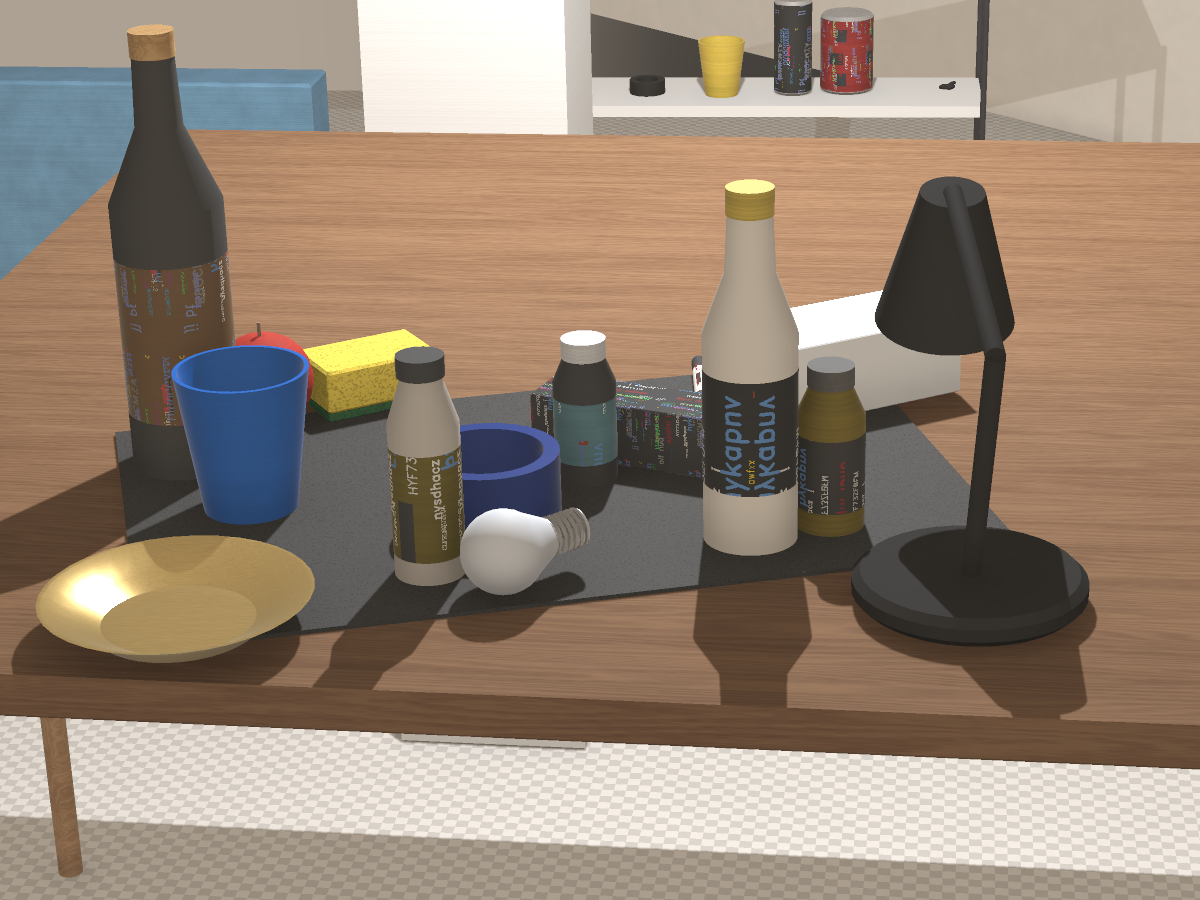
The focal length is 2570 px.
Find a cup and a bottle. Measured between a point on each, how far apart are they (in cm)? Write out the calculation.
Cup: at (245, 429), depth ≈ 164.0 cm
Bottle: at (831, 450), depth ≈ 161.3 cm
Offset in the image plane ≈ 37.1 cm
Depth offset = 164.0 − 161.3 = 2.7 cm
Straight-line distance = √(offset in the image plane² + depth offset²) = √(37.1² + 2.7²) = 37.2 cm
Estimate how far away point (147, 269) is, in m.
1.690
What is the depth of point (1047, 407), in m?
1.840
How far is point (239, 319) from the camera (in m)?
2.057
